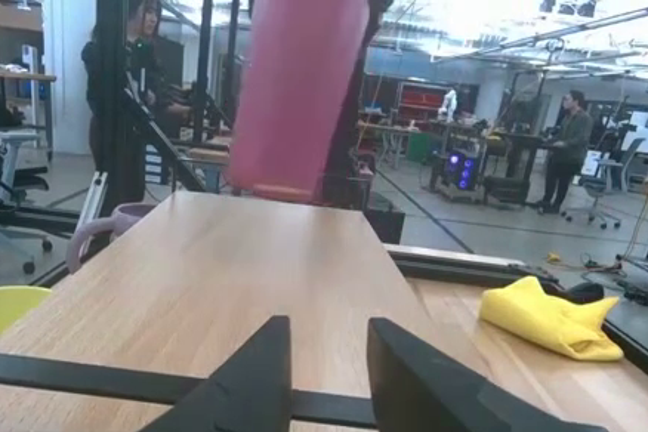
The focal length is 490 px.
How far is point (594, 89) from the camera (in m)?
4.746
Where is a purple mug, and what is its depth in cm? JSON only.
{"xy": [122, 213], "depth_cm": 55.9}
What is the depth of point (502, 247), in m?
4.093
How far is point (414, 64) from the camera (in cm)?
489.6
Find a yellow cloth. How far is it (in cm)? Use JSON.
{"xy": [539, 317], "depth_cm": 59.9}
